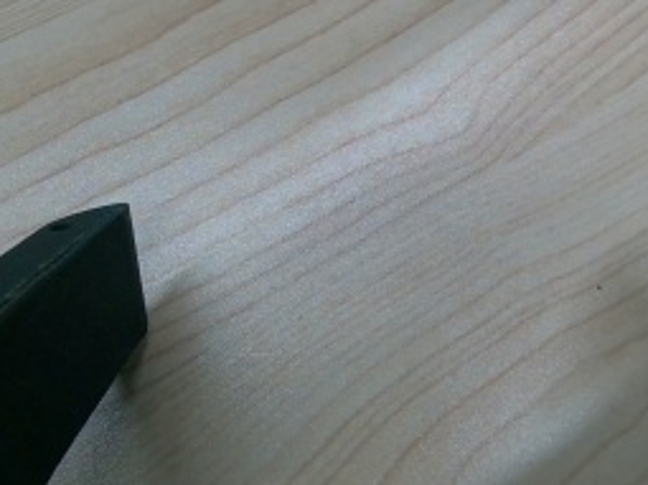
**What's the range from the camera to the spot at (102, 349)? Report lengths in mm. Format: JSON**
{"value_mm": 92}

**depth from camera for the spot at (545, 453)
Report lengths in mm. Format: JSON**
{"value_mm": 129}

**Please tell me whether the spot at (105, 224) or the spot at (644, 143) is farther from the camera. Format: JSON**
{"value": "spot at (644, 143)"}

